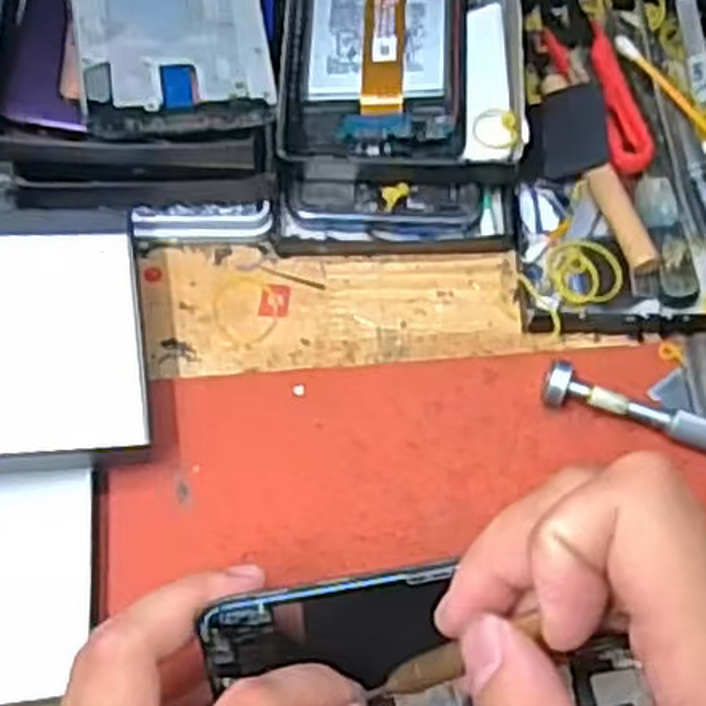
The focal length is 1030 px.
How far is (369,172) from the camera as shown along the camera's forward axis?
429mm

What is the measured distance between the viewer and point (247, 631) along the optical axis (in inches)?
11.27

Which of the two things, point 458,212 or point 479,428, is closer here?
point 479,428

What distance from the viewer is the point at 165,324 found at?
0.413 meters

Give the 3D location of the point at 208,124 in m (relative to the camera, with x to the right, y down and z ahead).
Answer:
(-0.052, -0.082, 0.376)

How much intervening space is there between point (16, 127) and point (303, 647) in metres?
0.218

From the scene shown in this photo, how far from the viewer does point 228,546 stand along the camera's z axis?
365mm

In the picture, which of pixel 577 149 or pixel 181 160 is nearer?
pixel 181 160

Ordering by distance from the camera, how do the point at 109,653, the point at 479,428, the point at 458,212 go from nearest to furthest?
the point at 109,653, the point at 479,428, the point at 458,212

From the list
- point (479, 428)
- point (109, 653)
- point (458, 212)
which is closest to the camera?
point (109, 653)

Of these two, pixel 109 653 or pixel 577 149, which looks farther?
pixel 577 149

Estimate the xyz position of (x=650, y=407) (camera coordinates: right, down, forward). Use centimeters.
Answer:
(11.1, 2.1, 38.5)

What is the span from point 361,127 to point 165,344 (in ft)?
0.381

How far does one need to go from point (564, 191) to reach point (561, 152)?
17 mm

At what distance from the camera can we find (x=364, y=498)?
14.84 inches

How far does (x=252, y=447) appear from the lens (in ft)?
1.259

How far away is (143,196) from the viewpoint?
417 millimetres

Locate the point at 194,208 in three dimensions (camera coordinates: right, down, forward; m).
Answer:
(-0.064, -0.058, 0.422)

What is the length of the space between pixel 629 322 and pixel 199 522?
0.184 meters

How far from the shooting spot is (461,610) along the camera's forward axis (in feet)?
0.829

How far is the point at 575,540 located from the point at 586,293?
0.710 feet

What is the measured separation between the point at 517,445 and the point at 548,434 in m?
0.013

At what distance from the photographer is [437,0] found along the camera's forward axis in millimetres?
438
